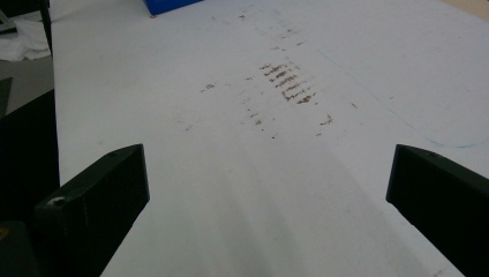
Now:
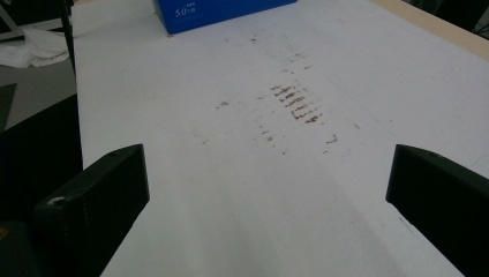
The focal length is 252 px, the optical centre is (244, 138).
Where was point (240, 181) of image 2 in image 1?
[225, 170]
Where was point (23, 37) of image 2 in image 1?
[15, 29]
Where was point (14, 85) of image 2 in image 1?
[10, 80]
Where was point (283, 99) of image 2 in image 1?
[273, 79]
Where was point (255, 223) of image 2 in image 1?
[241, 214]
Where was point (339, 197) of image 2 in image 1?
[333, 184]
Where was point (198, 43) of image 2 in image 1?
[183, 22]
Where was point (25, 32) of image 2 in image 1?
[17, 24]
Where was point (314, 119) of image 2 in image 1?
[306, 99]
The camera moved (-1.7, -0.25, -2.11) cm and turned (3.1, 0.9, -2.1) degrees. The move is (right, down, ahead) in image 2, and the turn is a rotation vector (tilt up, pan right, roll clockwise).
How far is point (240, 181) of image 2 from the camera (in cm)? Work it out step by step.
Match in image 1: (225, 170)
Lens distortion: small
Corrected for the turn = (225, 170) rotated by (-3.1, -0.9, 2.1) degrees = (219, 183)
Parallax in x = 219 − 240 = -21 px
Pixels from centre = 219 − 244 = -25 px
Depth = (focal length × move right − pixels from centre × move ahead) / parallax = (252 × (-1.7) − (-25) × (-2.11)) / (-21) = (-428.4 − 52.75) / (-21) = -481.15 / (-21) = 22.9 cm
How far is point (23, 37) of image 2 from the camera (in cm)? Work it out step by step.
Match in image 1: (15, 29)
Lens distortion: small
Corrected for the turn = (15, 29) rotated by (-3.1, -0.9, 2.1) degrees = (17, 35)
Parallax in x = 17 − 23 = -6 px, too small to triangulate
Estimated depth ≈ 153.7 cm
